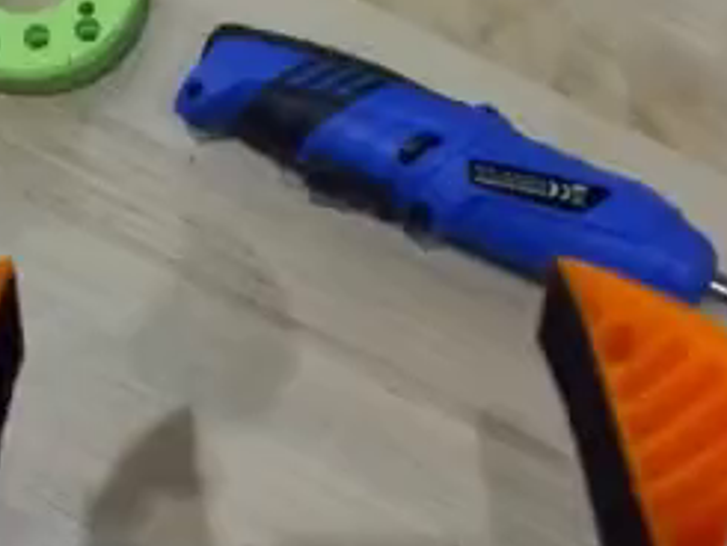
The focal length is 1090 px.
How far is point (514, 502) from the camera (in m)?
0.397
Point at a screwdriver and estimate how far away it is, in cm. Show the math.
Position in the image: (440, 182)
Opposite edges: (450, 248), (501, 115)
Span in the image = sqrt((501 - 450)^2 + (248 - 115)^2) = 142 px
True span: about 5.2 cm
Depth = focal length * true span / span in the image = 1090 * 5.2 / 142 = 39.9 cm
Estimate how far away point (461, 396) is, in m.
0.406
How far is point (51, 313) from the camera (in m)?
0.405
